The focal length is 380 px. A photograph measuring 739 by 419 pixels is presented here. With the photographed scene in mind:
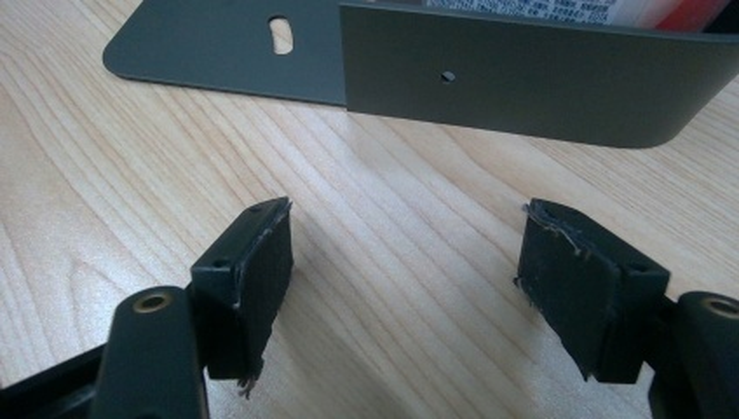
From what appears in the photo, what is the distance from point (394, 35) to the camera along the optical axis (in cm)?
10.7

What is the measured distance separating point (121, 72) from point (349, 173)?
0.328 ft

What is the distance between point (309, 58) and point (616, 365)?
0.136 m

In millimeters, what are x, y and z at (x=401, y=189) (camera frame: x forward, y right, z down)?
(120, 10, -6)

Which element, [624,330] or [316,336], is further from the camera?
[316,336]

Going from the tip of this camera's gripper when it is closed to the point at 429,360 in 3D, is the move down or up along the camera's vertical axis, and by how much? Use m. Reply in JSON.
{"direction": "down", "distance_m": 0.031}

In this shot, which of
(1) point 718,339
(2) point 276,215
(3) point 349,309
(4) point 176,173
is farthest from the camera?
(4) point 176,173

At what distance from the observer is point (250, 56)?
0.149 m

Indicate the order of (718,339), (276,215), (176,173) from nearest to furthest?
(718,339) → (276,215) → (176,173)

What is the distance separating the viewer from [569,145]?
0.128 m

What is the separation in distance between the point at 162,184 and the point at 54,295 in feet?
0.137

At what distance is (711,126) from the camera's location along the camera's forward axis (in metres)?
0.132

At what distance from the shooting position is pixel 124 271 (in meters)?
0.107

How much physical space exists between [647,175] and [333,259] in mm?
105

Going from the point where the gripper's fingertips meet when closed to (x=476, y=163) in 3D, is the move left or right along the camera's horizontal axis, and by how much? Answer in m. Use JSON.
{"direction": "right", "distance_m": 0.027}

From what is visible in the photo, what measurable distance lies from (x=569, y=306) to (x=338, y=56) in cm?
12.0

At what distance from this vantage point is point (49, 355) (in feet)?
0.314

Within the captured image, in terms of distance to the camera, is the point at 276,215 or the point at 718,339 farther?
the point at 276,215

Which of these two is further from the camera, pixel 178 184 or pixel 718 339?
pixel 178 184

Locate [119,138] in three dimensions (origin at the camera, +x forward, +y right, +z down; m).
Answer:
(0.131, -0.087, -0.024)

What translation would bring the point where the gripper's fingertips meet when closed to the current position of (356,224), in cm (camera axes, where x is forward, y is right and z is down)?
(0.2, -1.3, -0.2)

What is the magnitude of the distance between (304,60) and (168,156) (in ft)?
0.203

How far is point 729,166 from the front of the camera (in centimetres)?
12.4

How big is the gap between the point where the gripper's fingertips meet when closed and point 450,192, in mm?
22

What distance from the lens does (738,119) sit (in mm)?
134

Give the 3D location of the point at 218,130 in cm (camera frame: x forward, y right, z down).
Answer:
(13.2, -5.3, -2.8)

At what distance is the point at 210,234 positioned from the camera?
11.2 cm
